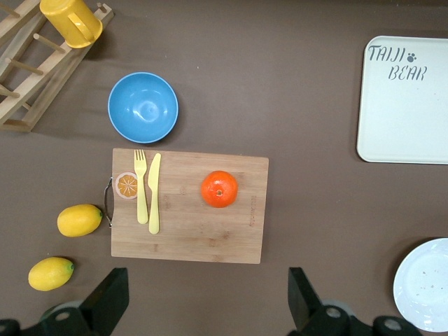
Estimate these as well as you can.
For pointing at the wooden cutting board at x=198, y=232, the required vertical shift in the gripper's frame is down.
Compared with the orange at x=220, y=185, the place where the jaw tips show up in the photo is lower.
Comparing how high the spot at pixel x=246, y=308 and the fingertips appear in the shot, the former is lower.
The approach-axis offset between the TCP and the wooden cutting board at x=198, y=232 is 419 mm.
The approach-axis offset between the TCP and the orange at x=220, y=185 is 362 mm.
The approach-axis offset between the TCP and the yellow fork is 407 mm.
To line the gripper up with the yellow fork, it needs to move 169 mm to the left.
